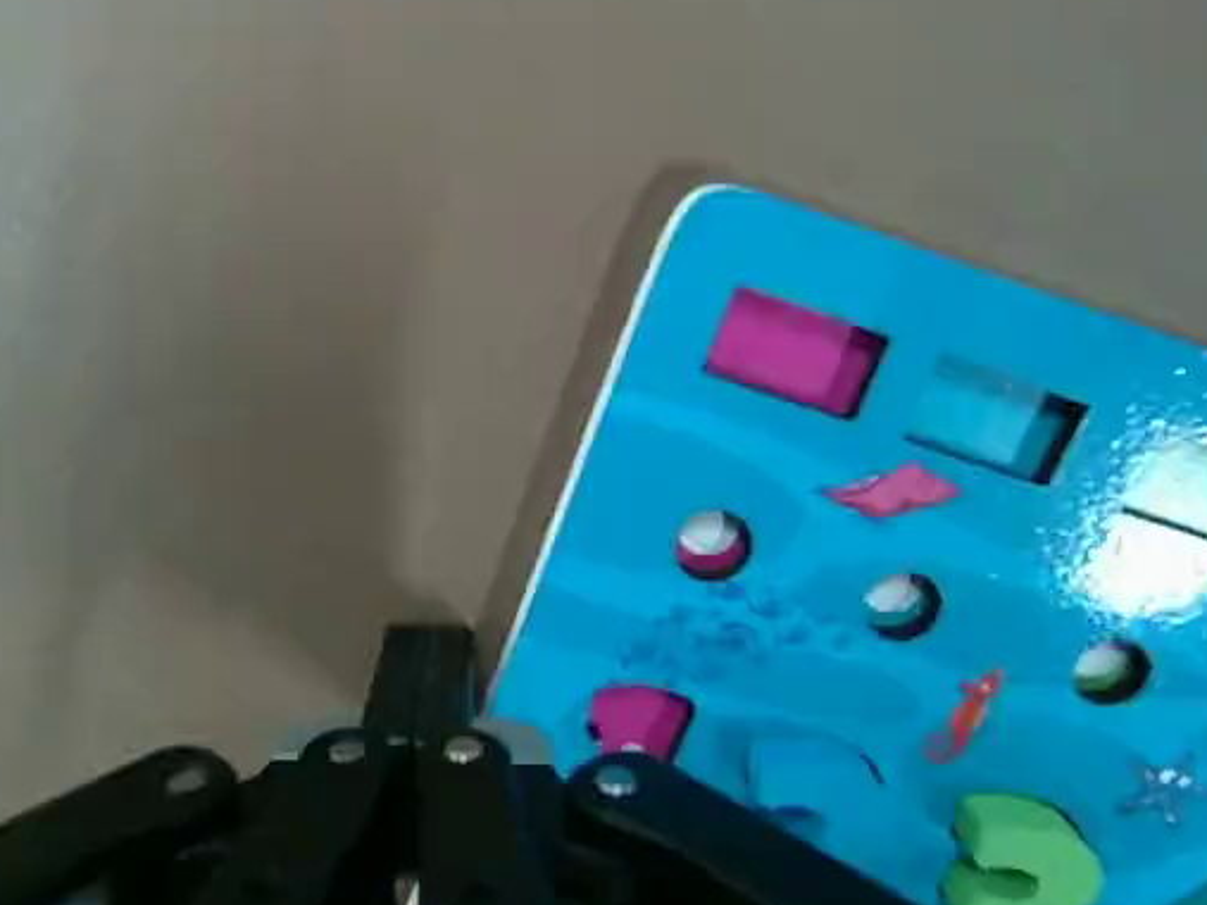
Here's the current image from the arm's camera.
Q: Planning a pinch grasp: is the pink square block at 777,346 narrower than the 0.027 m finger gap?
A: yes
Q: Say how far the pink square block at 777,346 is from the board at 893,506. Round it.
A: ~0.03 m
